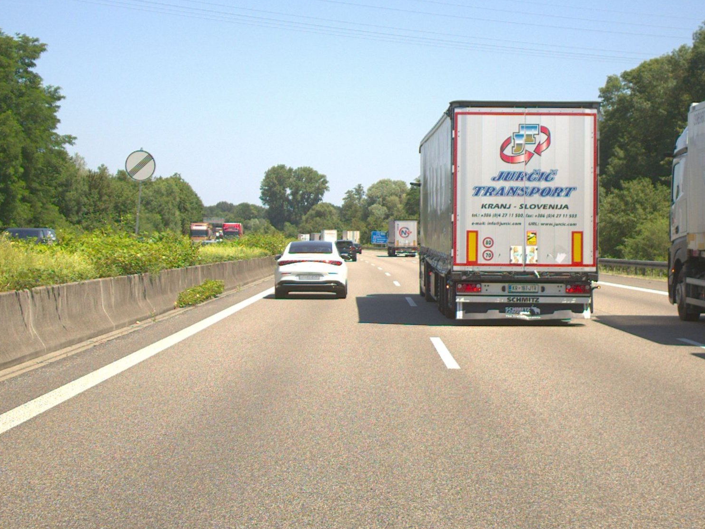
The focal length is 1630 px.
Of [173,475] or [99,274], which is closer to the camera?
[173,475]

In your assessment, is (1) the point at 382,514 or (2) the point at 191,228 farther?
(2) the point at 191,228

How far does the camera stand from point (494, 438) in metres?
12.6

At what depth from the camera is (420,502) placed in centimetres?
950

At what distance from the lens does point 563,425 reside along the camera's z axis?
1347cm

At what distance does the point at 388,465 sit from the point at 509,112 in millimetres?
16742

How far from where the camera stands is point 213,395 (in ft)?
52.0

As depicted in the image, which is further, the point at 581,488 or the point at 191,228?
the point at 191,228

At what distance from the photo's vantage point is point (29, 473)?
10545 millimetres

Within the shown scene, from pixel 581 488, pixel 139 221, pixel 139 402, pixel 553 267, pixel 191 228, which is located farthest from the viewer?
pixel 191 228

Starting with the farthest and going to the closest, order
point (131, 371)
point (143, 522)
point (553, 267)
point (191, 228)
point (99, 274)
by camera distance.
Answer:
point (191, 228) → point (553, 267) → point (99, 274) → point (131, 371) → point (143, 522)

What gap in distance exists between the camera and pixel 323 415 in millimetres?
14275

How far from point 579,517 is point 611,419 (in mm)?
4878

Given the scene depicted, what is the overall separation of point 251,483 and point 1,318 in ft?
29.9

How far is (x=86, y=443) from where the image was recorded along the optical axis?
12.1 meters

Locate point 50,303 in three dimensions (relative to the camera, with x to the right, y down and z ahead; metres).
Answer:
(-3.95, 0.50, 21.33)

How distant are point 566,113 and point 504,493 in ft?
58.6

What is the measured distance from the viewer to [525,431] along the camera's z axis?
1290 cm

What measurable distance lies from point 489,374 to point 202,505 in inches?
368

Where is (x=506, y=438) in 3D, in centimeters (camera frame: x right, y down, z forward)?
(119, 133, 1256)

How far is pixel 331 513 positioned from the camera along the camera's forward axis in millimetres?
9109

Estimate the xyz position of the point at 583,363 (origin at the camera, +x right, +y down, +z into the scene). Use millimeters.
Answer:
(2858, 1213, 20164)

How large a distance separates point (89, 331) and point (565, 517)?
15.4 m
